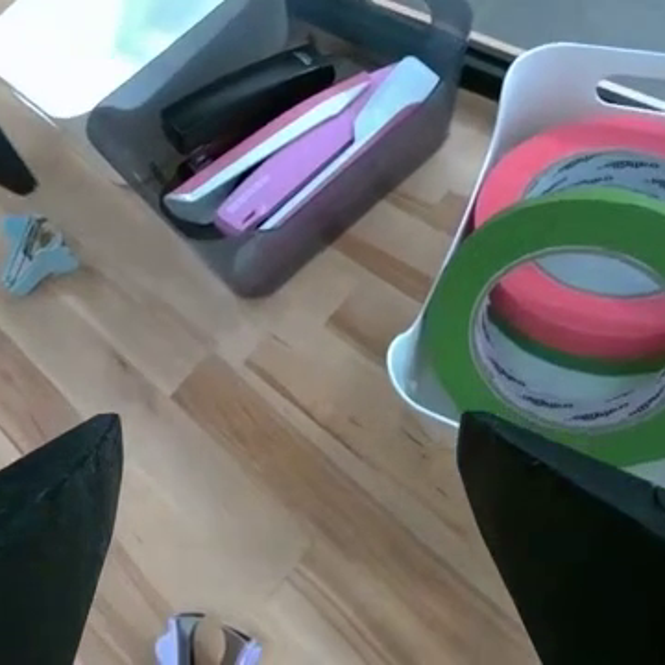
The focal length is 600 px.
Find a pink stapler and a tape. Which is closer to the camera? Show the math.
Pink stapler: at (300, 169), depth ≈ 36.0 cm
Tape: at (636, 425), depth ≈ 24.8 cm
Compare the depths: 24.8 < 36.0
Closer to the camera: tape
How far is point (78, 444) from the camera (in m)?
0.090
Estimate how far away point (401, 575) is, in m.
0.291
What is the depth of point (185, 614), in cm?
31.2
